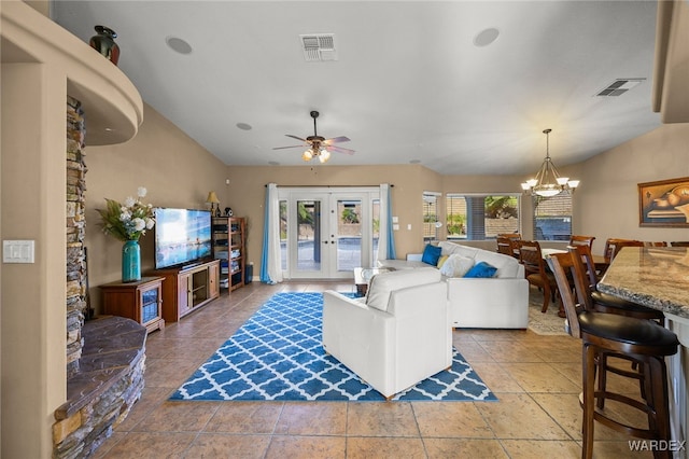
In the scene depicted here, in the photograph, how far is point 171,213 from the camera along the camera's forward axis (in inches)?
152

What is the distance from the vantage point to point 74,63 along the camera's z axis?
57.9 inches

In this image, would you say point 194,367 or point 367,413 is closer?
point 367,413

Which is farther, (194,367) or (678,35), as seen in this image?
(194,367)

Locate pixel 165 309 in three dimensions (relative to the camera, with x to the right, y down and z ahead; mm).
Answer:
(-2406, 1076, 3689)

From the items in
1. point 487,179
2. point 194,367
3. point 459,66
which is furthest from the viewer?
point 487,179

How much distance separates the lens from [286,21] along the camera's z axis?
2523mm

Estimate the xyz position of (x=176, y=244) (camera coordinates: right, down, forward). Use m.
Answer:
(-2.41, 0.21, 3.93)

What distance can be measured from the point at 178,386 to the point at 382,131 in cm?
437

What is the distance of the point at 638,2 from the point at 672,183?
11.8 ft

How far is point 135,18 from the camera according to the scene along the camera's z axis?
2.52 m

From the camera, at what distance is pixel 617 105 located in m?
3.93

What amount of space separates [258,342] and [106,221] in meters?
2.18

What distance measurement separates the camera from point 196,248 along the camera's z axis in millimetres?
4461

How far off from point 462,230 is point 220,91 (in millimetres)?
5979

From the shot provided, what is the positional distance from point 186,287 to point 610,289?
4.44 meters

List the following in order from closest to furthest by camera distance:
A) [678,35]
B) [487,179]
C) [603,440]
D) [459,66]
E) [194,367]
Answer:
[678,35] → [603,440] → [194,367] → [459,66] → [487,179]

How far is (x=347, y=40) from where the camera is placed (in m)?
2.73

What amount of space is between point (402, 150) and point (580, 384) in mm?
4387

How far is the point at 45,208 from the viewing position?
1343 millimetres

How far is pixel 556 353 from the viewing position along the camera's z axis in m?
2.77

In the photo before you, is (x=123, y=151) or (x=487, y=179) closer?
(x=123, y=151)

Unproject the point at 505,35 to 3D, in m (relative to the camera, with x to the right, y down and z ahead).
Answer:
(1.55, -1.87, 2.65)
